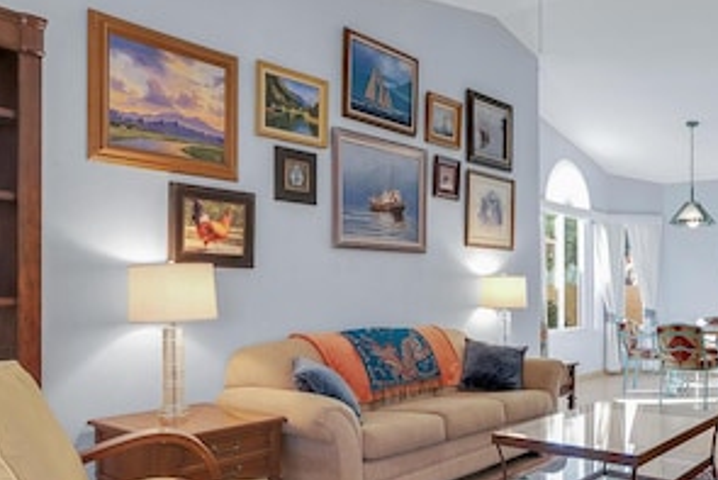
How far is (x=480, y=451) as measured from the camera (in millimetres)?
3819

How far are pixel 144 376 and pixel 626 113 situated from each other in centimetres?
549

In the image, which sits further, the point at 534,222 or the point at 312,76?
the point at 534,222

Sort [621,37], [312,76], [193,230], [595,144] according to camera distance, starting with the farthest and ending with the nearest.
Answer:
[595,144], [621,37], [312,76], [193,230]

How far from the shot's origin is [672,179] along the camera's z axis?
8.98 m

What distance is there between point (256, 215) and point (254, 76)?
30.6 inches

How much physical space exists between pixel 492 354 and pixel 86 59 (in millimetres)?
2789

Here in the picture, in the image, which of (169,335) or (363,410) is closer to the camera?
(169,335)

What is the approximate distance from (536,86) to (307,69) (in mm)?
2654

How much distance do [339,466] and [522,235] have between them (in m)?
3.44

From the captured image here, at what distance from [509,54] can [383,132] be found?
1.79 meters

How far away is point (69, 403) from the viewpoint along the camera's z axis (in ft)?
10.7

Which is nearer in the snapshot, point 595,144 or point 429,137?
point 429,137

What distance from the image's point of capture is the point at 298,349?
3936mm

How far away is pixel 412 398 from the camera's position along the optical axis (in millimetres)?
4208

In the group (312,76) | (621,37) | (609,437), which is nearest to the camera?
(609,437)

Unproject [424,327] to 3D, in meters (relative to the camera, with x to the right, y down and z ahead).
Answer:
(0.49, 0.63, 4.82)

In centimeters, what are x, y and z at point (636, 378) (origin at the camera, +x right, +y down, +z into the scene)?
(334, 166, 763)

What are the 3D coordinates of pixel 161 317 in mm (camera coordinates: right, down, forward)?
(-823, 354, 3134)

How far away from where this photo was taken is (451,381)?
4569 mm

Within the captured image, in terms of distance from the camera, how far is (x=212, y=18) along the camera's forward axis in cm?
397

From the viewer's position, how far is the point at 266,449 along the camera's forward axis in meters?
3.10

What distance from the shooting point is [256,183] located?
4079 mm
